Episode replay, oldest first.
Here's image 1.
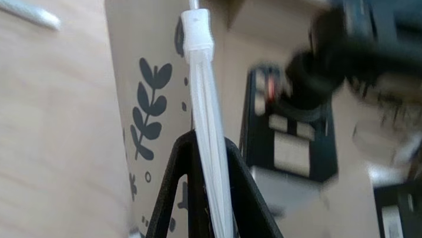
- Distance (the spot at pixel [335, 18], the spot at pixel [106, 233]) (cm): 40
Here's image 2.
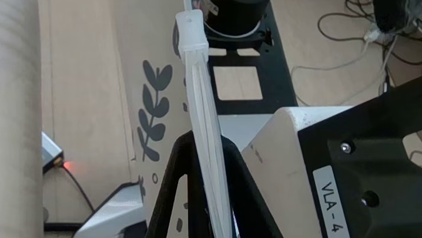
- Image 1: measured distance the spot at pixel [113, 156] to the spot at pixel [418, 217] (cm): 21
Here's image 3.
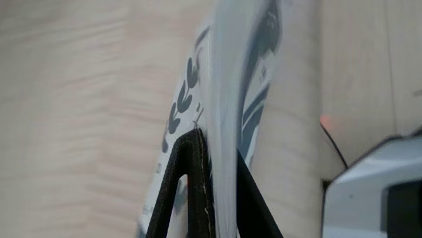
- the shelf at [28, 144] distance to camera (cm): 26
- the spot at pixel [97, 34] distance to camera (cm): 29
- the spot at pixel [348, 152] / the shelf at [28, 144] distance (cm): 82
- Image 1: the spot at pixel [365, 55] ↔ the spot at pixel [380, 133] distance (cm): 126
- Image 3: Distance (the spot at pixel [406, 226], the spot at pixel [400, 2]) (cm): 67
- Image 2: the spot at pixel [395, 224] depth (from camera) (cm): 17
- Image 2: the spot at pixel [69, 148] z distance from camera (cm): 100
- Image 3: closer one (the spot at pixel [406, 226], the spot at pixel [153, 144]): spot at pixel [153, 144]
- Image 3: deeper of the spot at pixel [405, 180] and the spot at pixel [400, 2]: spot at pixel [400, 2]
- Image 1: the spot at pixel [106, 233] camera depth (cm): 26
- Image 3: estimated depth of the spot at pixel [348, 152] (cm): 95
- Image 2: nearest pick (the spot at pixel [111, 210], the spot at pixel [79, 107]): spot at pixel [111, 210]
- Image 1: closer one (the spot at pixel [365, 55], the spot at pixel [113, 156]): spot at pixel [113, 156]
